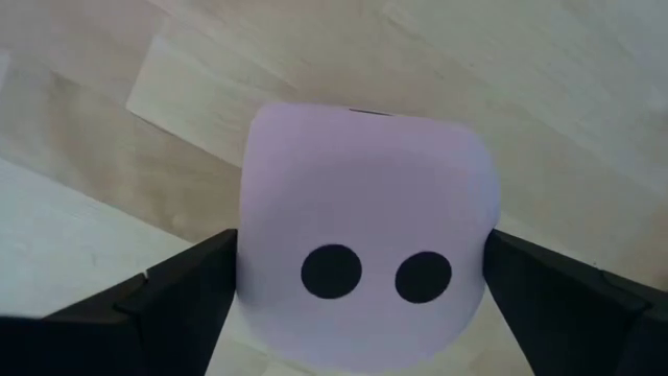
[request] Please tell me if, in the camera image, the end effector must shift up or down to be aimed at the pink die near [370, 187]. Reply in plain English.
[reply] Up, as the camera sees it.
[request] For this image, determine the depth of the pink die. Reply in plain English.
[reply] 3.6 in from the camera.
